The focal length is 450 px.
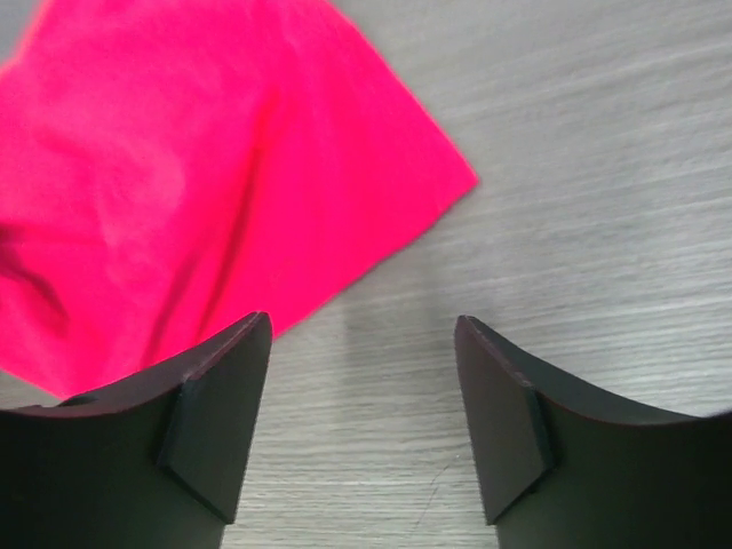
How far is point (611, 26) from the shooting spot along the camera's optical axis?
0.202m

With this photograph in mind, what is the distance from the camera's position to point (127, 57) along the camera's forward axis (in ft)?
0.924

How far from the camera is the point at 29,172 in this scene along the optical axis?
291mm

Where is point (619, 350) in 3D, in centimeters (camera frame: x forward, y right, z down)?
(18.6, 10.5, 3.2)

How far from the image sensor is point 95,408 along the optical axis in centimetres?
6.9

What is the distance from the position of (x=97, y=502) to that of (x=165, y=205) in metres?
0.216

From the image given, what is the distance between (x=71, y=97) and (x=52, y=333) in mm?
151

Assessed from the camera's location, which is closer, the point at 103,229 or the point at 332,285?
the point at 332,285

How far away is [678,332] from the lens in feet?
0.590

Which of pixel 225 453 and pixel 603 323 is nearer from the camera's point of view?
pixel 225 453

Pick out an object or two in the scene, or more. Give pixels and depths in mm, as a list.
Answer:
- cloth (206,172): 248 mm

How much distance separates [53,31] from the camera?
0.303 m

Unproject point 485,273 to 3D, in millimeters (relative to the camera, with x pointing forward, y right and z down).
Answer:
(206, 54, 0)

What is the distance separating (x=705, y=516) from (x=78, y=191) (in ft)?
1.067

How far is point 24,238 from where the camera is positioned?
0.287 metres

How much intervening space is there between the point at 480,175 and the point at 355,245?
0.226 ft

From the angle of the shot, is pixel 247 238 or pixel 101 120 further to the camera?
pixel 101 120

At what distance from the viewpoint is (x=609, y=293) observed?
18.9 centimetres
